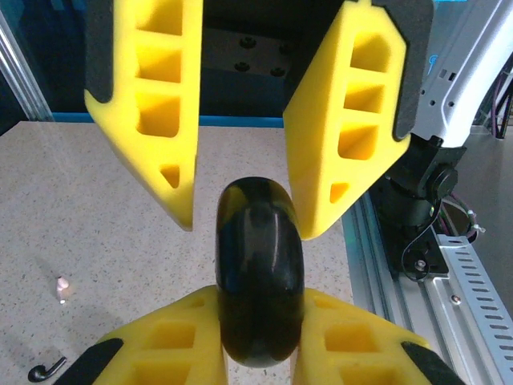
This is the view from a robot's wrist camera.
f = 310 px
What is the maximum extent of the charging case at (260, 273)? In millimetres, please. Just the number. 44
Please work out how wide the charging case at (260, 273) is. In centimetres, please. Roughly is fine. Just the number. 2
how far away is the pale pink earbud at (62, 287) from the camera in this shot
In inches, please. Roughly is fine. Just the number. 15
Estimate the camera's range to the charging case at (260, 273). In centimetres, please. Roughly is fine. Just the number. 6
